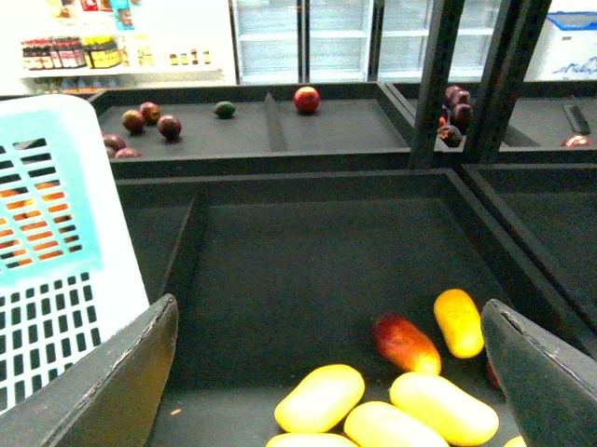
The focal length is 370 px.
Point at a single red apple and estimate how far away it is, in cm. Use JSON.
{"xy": [306, 99], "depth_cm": 140.3}
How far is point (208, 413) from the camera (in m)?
0.479
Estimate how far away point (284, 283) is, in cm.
68.5
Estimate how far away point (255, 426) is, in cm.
46.5
